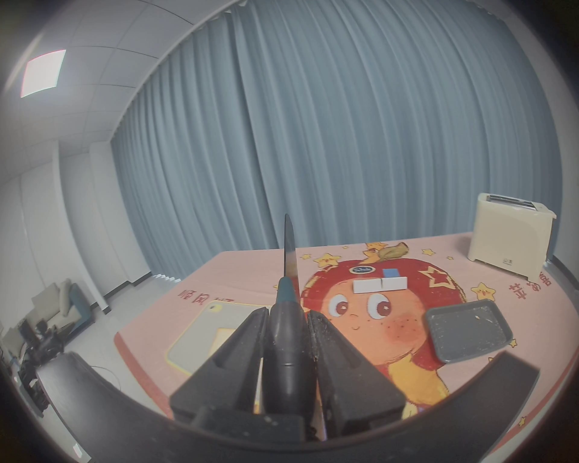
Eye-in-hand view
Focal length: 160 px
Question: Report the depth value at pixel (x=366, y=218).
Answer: 93.2 centimeters

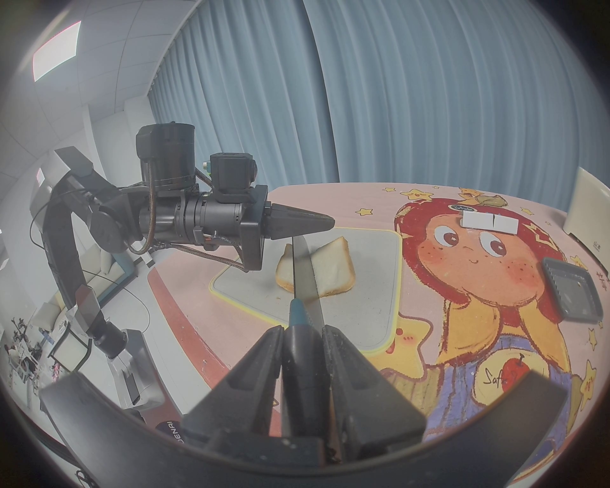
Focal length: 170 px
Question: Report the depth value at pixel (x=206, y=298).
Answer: 21.1 centimeters

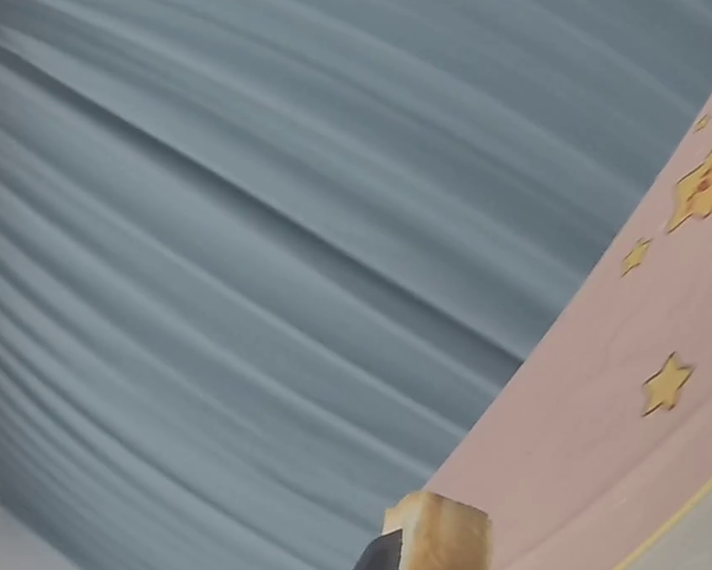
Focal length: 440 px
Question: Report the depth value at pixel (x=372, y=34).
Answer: 83.6 centimeters

